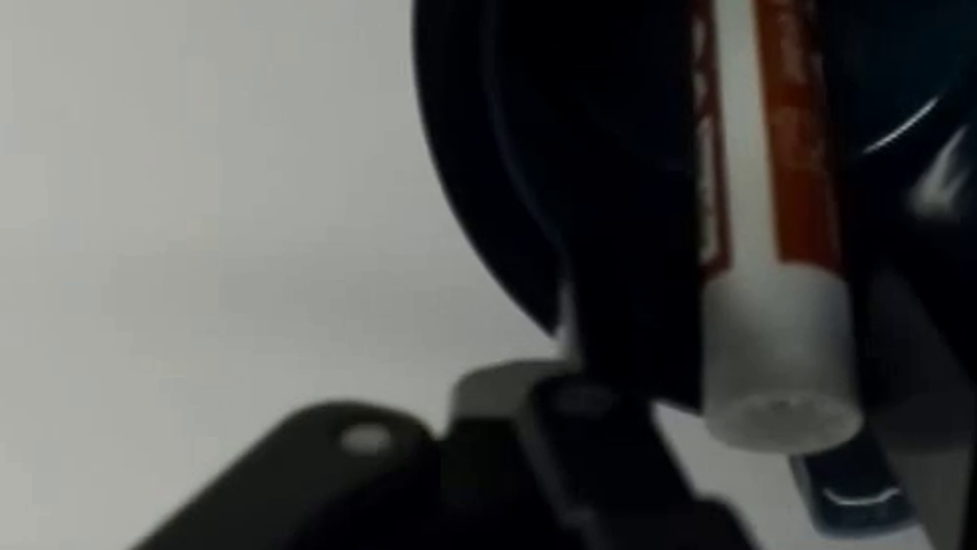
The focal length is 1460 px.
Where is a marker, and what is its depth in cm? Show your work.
Pixel: (777, 302)
Edges: (696, 154), (829, 141)
Size in pixels = √((829 - 696)² + (154 - 141)²) = 134 px
True size ≈ 1.7 cm
Depth = focal length · true size / size in pixels = 1460 · 1.7 / 134 = 18.5 cm
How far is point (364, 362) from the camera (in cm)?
29.0
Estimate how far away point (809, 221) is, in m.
0.179
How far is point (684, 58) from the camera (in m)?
0.231
